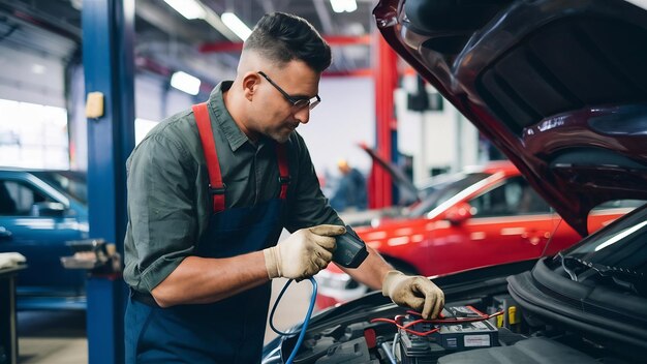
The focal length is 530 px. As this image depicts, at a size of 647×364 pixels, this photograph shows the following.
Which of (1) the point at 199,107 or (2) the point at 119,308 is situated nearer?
(1) the point at 199,107

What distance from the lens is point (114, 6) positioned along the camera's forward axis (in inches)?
92.4

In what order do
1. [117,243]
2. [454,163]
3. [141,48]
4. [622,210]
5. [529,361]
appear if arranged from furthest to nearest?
[141,48], [454,163], [622,210], [117,243], [529,361]

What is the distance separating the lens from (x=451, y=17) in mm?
1326

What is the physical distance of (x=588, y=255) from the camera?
1.71 m

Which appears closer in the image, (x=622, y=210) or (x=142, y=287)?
(x=142, y=287)

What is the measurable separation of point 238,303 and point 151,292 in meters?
0.32

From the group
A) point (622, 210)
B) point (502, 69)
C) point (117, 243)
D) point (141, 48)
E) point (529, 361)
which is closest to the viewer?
point (529, 361)

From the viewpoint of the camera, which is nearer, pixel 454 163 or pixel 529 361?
pixel 529 361

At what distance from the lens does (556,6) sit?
1098 millimetres

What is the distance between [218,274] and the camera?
1349 millimetres

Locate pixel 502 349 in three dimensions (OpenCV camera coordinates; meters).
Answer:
(0.44, 0.41, 1.32)

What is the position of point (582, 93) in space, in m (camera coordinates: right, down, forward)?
(0.68, -0.23, 1.41)

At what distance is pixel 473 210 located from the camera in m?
4.12

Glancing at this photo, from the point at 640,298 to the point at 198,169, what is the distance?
117 cm

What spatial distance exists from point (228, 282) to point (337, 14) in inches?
493

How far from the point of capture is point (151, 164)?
1.40 meters

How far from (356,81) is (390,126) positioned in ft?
32.2

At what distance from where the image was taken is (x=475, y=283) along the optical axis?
6.94 ft

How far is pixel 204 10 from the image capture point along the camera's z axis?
31.6 feet

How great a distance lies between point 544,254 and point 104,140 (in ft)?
6.34

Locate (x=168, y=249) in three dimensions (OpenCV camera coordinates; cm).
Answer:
(-39, 17, 136)

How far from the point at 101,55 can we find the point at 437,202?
113 inches
